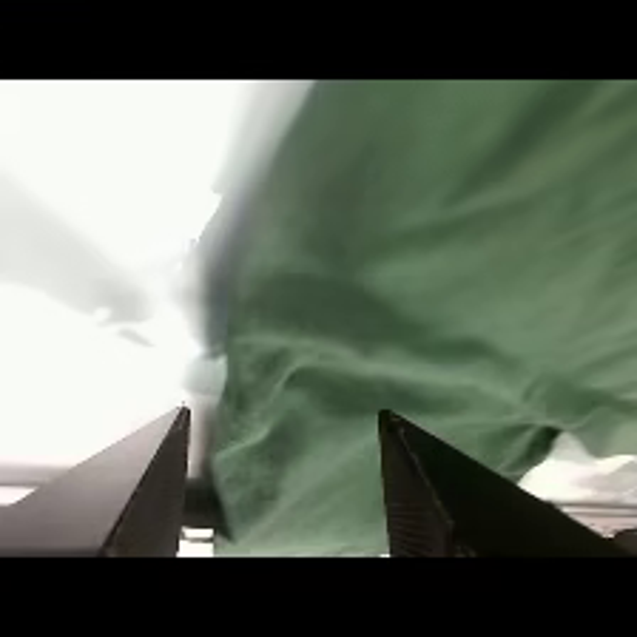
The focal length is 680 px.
Going straight from the surface at (100, 143) to the surface at (567, 308) covers seven inches.
Going straight from the surface at (601, 186) to the surface at (72, 186) covers five inches.
Going straight from the surface at (476, 257) to the surface at (621, 351) covers five inches.
As far as I can tell, the surface at (601, 186) is seven inches from the camera.
The photo places the surface at (100, 143) at a depth of five inches.
The camera sees the surface at (621, 351) at a depth of eleven inches.
Looking through the camera, the surface at (567, 308) is about nine inches away.
